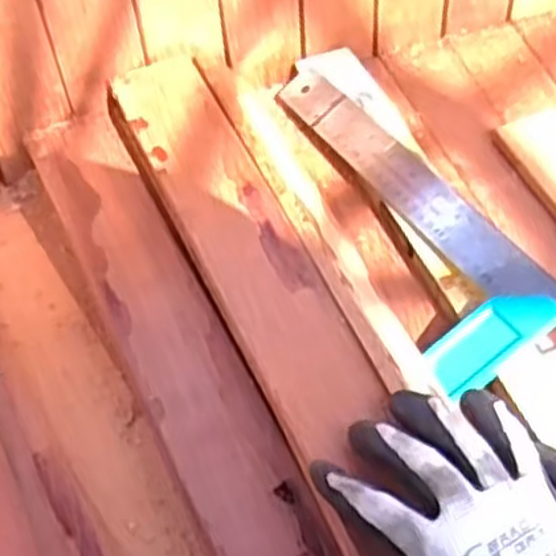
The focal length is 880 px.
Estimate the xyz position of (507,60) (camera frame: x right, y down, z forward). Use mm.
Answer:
(195, -185, 765)

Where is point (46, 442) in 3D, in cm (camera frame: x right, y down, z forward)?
(-14.7, 10.5, 55.2)

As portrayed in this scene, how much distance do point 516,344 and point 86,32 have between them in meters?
0.37

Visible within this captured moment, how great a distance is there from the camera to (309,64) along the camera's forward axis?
0.73 meters

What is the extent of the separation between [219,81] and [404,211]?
0.566 feet

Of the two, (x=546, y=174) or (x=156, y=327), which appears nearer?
(x=156, y=327)

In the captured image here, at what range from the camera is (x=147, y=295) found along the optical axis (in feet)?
1.90

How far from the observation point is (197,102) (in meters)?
0.66

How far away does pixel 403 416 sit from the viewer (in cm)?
47.9

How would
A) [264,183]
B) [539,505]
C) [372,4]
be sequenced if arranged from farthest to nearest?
[372,4] > [264,183] > [539,505]

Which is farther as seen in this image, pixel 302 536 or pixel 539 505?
pixel 302 536

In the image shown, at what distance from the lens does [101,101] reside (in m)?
0.68

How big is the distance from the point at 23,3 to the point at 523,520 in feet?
1.52

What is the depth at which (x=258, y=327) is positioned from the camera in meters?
0.54

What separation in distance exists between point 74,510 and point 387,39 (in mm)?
472

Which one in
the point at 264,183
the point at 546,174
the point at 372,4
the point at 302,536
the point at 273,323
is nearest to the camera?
the point at 302,536

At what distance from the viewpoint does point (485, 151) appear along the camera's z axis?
0.70 metres

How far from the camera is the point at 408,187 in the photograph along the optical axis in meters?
0.64

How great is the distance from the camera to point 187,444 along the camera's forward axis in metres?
0.52

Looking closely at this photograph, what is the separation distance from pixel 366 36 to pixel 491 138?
5.58 inches

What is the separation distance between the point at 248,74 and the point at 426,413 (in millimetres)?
370

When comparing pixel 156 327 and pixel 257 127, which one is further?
pixel 257 127

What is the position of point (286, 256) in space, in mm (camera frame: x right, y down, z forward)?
(5, -14, 568)
